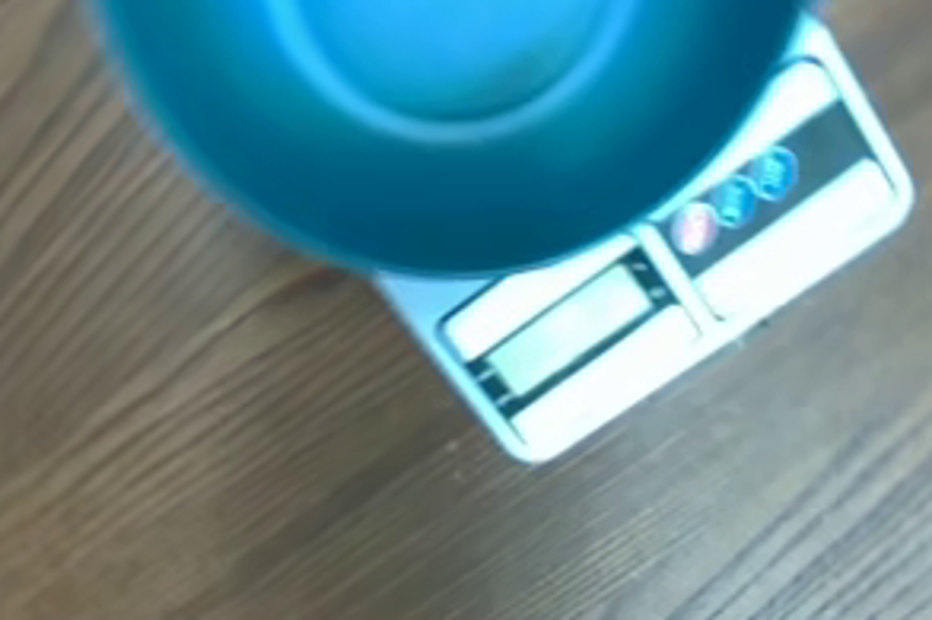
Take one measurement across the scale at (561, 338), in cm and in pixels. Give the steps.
Actual size ≈ 15.3 cm
Opposite edges: (449, 378), (877, 120)
Size in pixels = √((877 - 449)² + (378 - 120)²) = 500 px
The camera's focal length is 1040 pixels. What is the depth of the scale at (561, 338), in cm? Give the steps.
Depth = focal length · actual size / size in pixels = 1040 · 15.3 / 500 = 31.8 cm
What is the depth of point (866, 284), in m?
0.34
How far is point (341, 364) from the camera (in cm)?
35.2
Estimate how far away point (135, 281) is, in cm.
34.8
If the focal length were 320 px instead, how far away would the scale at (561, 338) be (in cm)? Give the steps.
Depth = focal length · actual size / size in pixels = 320 · 15.3 / 500 = 9.8 cm
